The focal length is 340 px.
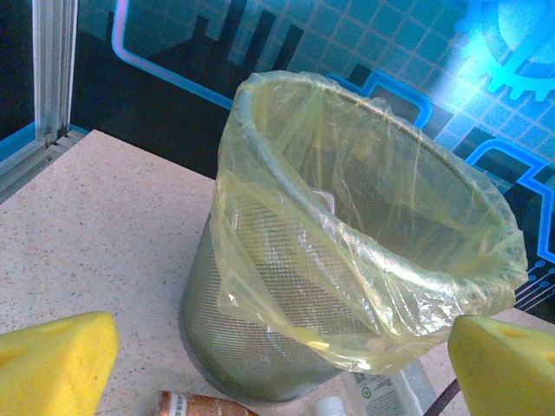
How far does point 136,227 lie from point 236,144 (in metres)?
0.316

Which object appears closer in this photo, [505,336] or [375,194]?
[505,336]

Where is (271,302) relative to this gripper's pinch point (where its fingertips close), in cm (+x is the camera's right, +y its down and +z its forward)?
(-0.5, 2.9, 13.1)

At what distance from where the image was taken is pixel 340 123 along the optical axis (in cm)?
39.6

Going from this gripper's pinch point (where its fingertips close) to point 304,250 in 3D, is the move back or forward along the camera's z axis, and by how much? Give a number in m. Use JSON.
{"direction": "forward", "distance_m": 0.111}

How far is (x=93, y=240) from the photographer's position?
0.432 metres

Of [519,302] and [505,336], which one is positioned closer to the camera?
[505,336]

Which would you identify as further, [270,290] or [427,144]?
[427,144]

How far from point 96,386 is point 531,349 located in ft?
0.333

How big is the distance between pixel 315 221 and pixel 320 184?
0.259m

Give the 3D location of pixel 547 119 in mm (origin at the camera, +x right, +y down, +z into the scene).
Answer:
(411, -134, 508)

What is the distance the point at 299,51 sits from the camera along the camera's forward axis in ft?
1.594

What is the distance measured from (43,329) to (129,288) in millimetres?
359

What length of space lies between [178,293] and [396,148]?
32.4 centimetres

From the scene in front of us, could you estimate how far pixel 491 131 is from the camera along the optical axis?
20.79 inches

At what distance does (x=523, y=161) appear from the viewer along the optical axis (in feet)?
1.810

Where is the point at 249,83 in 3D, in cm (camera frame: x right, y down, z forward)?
(-2.3, -10.0, 27.1)

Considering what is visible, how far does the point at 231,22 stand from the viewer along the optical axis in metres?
0.471

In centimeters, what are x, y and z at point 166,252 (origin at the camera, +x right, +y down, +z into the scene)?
(-15.3, 6.3, 46.7)

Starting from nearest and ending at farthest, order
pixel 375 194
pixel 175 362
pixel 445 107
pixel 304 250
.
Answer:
pixel 304 250, pixel 175 362, pixel 375 194, pixel 445 107

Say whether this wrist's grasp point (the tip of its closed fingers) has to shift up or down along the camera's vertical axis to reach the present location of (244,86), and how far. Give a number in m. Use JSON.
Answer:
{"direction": "up", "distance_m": 0.130}

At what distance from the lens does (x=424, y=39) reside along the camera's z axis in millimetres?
461

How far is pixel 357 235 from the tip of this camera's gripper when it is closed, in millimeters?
102

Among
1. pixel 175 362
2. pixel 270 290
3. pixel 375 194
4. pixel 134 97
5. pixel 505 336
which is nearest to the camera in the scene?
pixel 505 336

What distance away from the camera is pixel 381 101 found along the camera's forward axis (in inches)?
15.51

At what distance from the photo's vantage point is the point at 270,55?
1.616 ft

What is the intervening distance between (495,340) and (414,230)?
336mm
